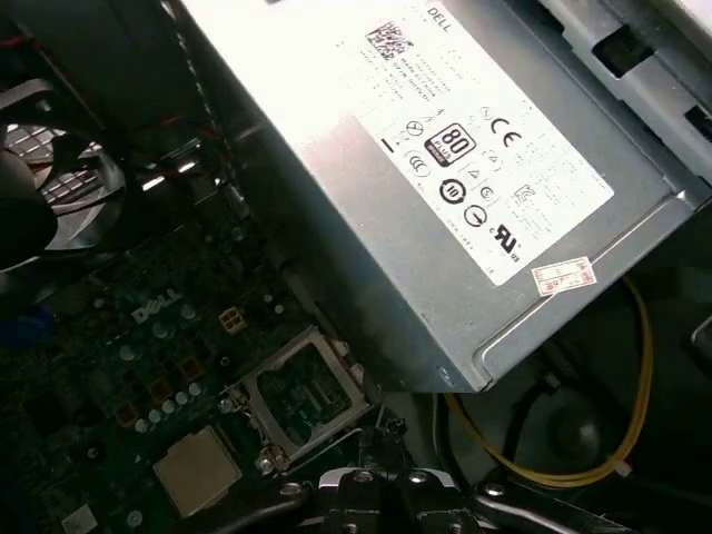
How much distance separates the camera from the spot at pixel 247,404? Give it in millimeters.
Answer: Approximately 223 mm
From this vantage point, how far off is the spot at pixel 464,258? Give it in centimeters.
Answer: Approximately 10.7 cm
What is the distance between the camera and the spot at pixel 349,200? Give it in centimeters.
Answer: Approximately 10.9 cm
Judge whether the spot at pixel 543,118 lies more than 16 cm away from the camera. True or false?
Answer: False
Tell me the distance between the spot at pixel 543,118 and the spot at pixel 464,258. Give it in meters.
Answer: Approximately 0.047 m
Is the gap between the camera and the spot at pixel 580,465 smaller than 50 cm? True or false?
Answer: True
